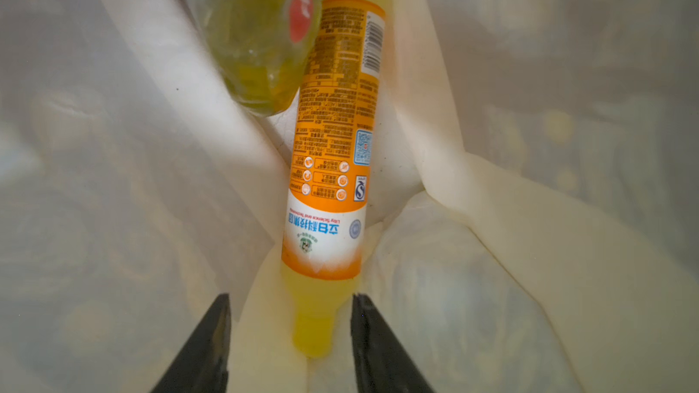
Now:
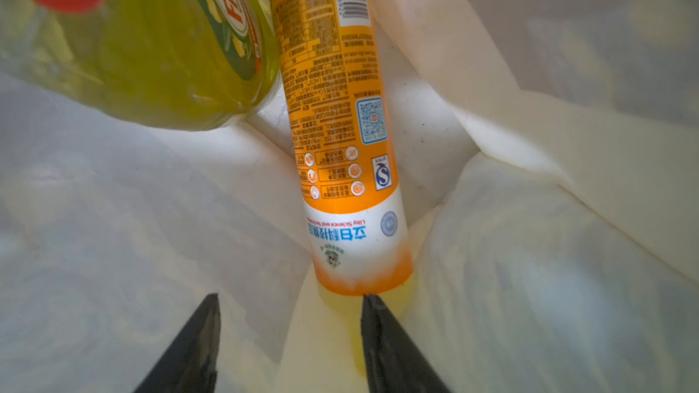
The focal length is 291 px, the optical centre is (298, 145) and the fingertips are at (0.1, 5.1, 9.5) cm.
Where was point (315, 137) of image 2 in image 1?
[319, 146]
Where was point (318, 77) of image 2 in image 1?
[334, 102]
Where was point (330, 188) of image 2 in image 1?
[320, 189]
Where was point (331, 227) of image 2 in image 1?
[312, 220]
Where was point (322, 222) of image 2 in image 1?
[305, 214]
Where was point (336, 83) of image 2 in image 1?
[347, 112]
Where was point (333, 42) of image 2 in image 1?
[353, 81]
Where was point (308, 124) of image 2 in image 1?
[316, 134]
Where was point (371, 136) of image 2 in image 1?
[360, 159]
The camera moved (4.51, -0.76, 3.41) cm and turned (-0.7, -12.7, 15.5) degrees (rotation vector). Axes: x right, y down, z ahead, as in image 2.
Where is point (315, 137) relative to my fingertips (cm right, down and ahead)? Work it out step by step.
Same point in image 1: (319, 146)
Lens distortion: small
With the camera's turn undone = (319, 146) rotated by (0.7, 12.7, -15.5) degrees = (384, 128)
Shift in x = 384 - 315 = 69 px
Pixels from centre = 384 - 298 = 86 px
Depth = (focal length × move right - pixels from centre × move ahead) / shift = (291 × 4.51 - 86 × 3.41) / 69 = (1312.41 - 293.26) / 69 = 1019.15 / 69 = 14.8 cm
Right of the camera = (x - centre x) × depth / focal length = (315 - 298) × 14.8 / 291 = 0.9 cm
Down from the camera = (y - centre y) × depth / focal length = (137 - 145) × 14.8 / 291 = -0.4 cm
Offset = (right, down, depth) - fingertips = (0.9, -0.4, 14.8) - (0.1, 5.1, 9.5) = (0.8, -5.5, 5.3) cm
Between the fingers? no
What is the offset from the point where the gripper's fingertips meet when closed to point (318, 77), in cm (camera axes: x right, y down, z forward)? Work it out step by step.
Same point in image 1: (334, 102)
Lens distortion: small
With the camera's turn undone = (334, 102) rotated by (0.7, 12.7, -15.5) degrees = (387, 79)
Shift in x = 387 - 318 = 69 px
Pixels from centre = 387 - 298 = 89 px
Depth = (focal length × move right - pixels from centre × move ahead) / shift = (291 × 4.51 - 89 × 3.41) / 69 = (1312.41 - 303.49) / 69 = 1008.92 / 69 = 14.6 cm
Right of the camera ≈ 1.0 cm
Down from the camera ≈ -3.2 cm
Offset = (right, down, depth) - fingertips = (1.0, -3.2, 14.6) - (0.1, 5.1, 9.5) = (0.9, -8.3, 5.1) cm
Between the fingers? no
